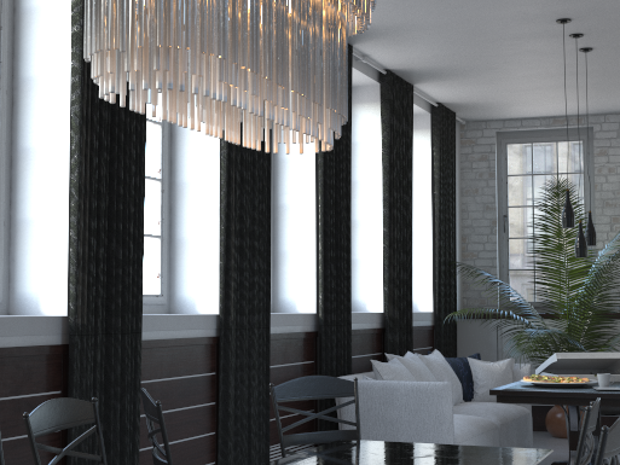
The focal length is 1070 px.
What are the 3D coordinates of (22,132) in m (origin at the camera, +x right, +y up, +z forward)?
(-1.39, 0.48, 5.13)

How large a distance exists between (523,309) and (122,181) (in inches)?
286

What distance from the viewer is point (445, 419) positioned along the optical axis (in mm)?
7020

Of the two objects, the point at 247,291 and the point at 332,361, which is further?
the point at 332,361

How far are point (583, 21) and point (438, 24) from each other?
103 centimetres

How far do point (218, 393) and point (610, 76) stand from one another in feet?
17.0

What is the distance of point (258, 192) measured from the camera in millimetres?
6784

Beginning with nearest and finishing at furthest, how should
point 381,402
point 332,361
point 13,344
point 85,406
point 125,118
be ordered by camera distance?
point 85,406, point 13,344, point 125,118, point 381,402, point 332,361

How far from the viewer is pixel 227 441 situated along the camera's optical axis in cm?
631

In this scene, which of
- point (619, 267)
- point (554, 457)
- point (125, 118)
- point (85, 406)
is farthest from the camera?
point (619, 267)

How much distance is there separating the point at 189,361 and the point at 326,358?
1.88 meters

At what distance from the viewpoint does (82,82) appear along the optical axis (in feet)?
16.3

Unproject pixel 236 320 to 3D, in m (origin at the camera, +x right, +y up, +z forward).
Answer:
(-0.45, -0.53, 6.46)

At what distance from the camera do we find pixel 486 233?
11727 mm

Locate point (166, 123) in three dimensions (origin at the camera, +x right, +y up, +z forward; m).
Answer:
(-0.88, 0.66, 6.52)

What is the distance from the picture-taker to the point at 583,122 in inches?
453

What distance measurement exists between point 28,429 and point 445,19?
5234 millimetres

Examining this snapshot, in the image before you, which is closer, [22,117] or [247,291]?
[22,117]

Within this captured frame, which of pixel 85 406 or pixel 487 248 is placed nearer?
pixel 85 406

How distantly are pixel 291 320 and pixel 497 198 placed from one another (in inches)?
198

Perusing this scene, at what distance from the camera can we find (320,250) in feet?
25.4

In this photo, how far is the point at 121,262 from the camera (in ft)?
17.2

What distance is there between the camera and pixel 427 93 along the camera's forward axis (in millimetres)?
10322
